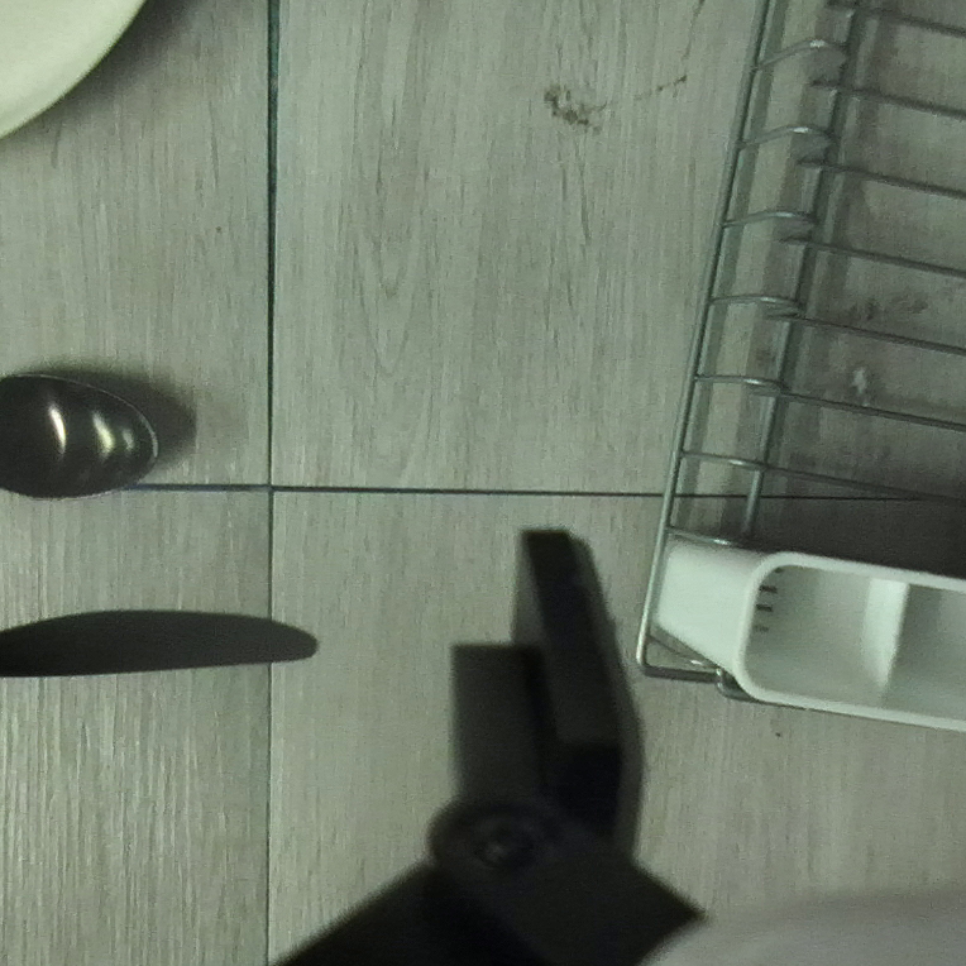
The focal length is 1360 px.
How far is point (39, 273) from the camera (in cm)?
44.9
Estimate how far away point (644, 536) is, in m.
0.491
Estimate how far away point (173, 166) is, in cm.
45.0
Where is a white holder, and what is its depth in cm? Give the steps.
Location: (850, 639)
Endpoints: (926, 724), (949, 577)
Apparent size = √((949 - 926)² + (724 - 577)²) = 149 px
Real size ≈ 4.6 cm
Distance = focal length × real size / apparent size = 1360 × 4.6 / 149 = 42.0 cm
